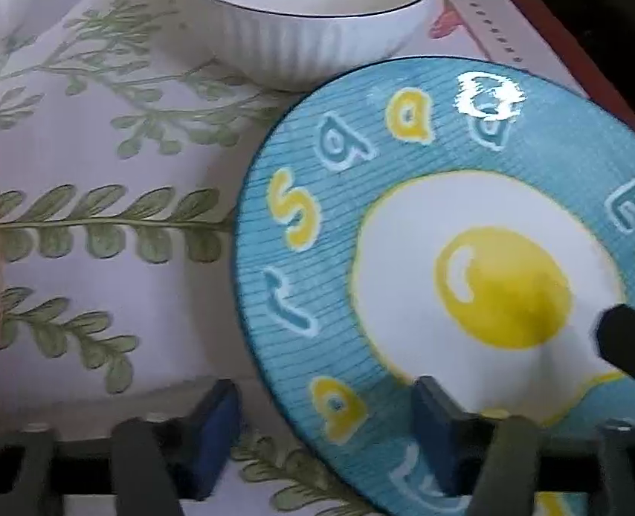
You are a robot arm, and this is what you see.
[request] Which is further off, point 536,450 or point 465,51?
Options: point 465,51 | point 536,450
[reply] point 465,51
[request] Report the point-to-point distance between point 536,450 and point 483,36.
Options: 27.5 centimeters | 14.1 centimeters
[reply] 27.5 centimeters
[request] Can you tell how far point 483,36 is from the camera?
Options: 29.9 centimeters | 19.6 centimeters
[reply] 29.9 centimeters
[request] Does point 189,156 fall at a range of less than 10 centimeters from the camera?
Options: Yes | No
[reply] No
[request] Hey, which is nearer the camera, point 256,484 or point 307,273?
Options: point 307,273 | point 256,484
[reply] point 256,484
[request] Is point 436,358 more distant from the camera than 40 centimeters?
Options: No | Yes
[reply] No
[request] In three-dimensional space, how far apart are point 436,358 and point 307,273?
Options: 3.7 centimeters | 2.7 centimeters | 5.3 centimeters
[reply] 5.3 centimeters
